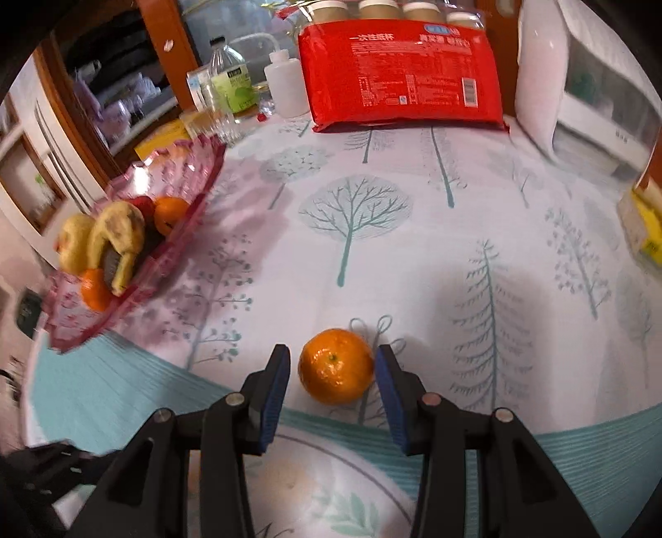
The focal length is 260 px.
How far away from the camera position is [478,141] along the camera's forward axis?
25.9 centimetres

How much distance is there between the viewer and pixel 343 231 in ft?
0.662

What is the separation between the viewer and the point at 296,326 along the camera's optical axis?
0.165m

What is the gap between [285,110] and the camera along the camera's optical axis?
357 millimetres

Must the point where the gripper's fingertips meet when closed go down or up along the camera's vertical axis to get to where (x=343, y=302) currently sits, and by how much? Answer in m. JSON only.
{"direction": "up", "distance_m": 0.025}

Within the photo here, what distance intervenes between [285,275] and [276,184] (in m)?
0.121

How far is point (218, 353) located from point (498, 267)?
0.710 feet

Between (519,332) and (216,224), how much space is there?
281 mm

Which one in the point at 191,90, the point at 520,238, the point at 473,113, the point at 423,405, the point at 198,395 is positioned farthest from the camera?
the point at 191,90

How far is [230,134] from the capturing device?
345mm

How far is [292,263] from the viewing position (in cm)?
19.2

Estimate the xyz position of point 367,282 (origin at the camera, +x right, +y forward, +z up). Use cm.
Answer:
(2.4, 17.5, 0.2)

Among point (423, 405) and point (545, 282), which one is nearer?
point (423, 405)

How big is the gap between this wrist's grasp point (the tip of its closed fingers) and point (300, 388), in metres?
0.036

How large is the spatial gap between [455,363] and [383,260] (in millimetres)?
89

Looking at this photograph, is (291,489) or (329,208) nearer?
(291,489)

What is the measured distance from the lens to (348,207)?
21.6cm

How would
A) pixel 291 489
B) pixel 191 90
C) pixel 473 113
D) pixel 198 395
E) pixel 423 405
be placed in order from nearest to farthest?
pixel 423 405 < pixel 291 489 < pixel 198 395 < pixel 473 113 < pixel 191 90

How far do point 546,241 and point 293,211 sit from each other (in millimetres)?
240

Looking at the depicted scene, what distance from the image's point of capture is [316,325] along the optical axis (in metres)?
0.163

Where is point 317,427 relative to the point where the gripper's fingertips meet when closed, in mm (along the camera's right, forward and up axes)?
(-10, 0, -46)

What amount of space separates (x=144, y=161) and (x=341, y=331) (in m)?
0.347

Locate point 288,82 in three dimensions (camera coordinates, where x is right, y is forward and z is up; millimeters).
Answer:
(-71, 312, 331)

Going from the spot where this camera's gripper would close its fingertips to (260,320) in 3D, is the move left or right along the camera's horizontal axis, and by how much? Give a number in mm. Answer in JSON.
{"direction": "left", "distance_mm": 51}

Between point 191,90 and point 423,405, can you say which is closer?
point 423,405

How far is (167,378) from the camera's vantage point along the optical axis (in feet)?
0.512

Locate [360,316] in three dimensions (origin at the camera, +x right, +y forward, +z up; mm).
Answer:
(18, 162, -20)
